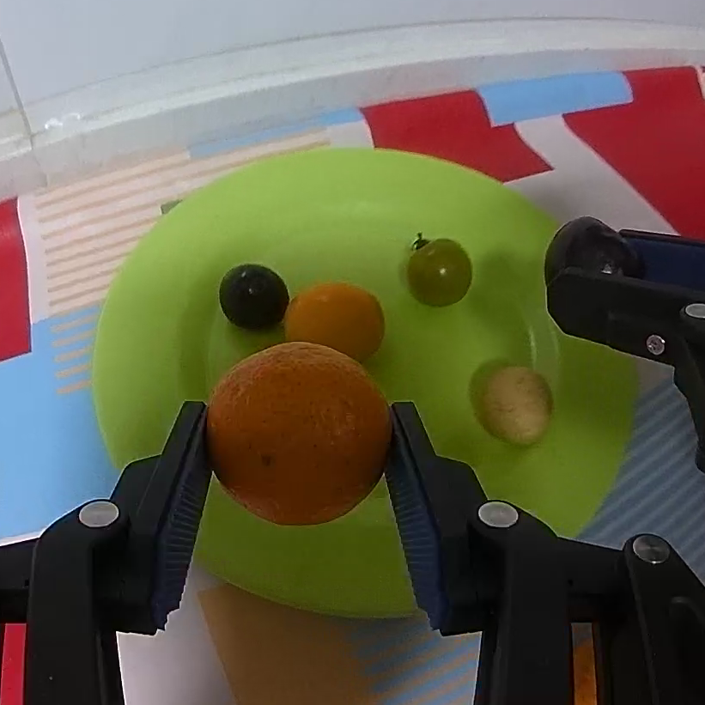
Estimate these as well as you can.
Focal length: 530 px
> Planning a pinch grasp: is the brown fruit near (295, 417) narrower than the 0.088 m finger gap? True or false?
true
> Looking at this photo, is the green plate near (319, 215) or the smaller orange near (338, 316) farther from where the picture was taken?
the green plate
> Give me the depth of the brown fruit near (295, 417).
around 0.094 m
